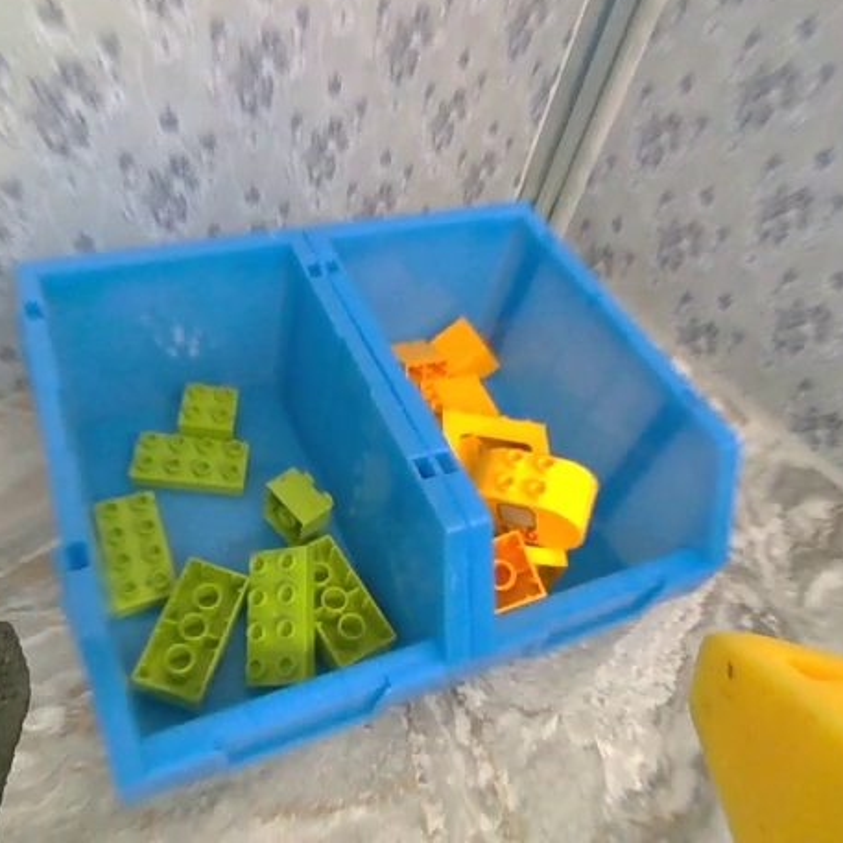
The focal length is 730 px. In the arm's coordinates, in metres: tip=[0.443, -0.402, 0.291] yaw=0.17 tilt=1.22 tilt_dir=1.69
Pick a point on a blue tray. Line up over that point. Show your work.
Blue tray: pixel (268, 742)
Where the gripper would land: below the picture
Gap right in the picture ≈ -0.002 m
Gap up in the picture ≈ 0.069 m
Picture right, in the arm's axes = (cos(yaw), sin(yaw)) = (cos(0.17), sin(0.17)) = (0.986, 0.169)
Picture up, in the arm's axes = (-sin(yaw), cos(yaw)) = (-0.169, 0.986)
Move = gap right × picture right + gap up × picture up = -0.002 × (0.986, 0.169) + 0.069 × (-0.169, 0.986) = (-0.014, 0.068) m
New position = tip + move = (0.443, -0.402) + (-0.014, 0.068) = (0.429, -0.334) m
Length of the move = √((-0.014)² + 0.068²) = 0.069 m
Lined up before the move (within 0.02 m)? 0.069 ≥ 0.02, so no
